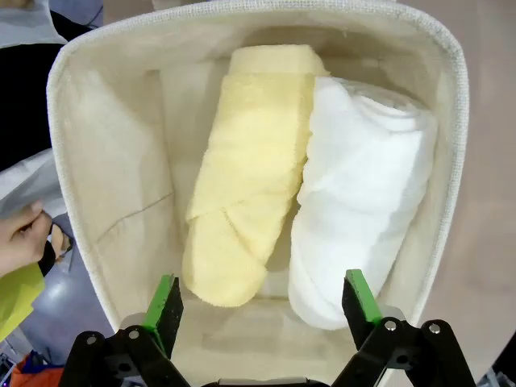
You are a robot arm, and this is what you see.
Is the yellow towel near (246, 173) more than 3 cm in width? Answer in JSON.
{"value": true}

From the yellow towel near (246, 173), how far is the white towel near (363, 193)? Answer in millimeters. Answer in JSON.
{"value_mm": 78}

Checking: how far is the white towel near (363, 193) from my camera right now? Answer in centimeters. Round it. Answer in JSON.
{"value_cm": 17}

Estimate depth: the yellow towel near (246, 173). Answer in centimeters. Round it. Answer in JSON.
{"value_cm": 20}

